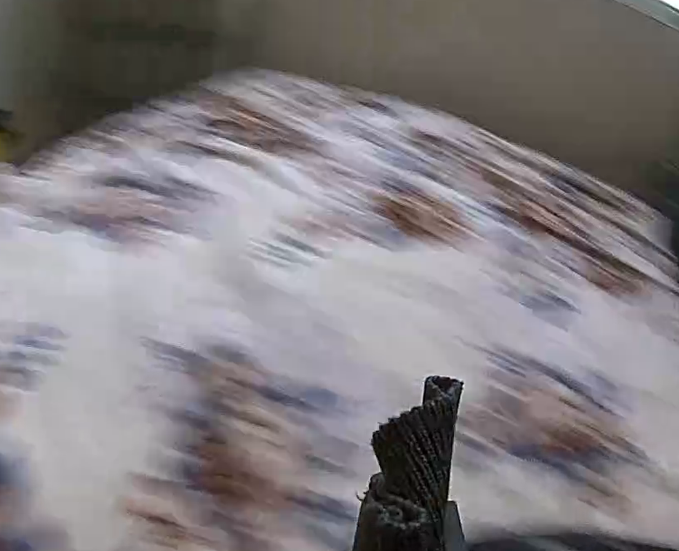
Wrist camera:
Can you tell how far the bed near (67, 316) is from the camera? Report lengths in centimeters. Number only. 42.9
What distance is there between the bed near (67, 316) and pixel (494, 124)? Report lengths in centimeters. Number only. 116.3
Which one is deeper in the image, pixel (352, 136) or pixel (379, 240)? pixel (352, 136)
From this vantage point, how far off is pixel (255, 353)? Report lengths in centimeters. Number only. 43.8
I need to know if pixel (596, 412) is closer than 23 cm to the camera. Return a boolean. False
Any idea how far pixel (352, 136) is from pixel (255, 353)? Report lengths in centimeters. Number only. 59.4
From where this photo was taken, how far away is pixel (590, 305)? Report lengths in centimeters. Number only. 61.3
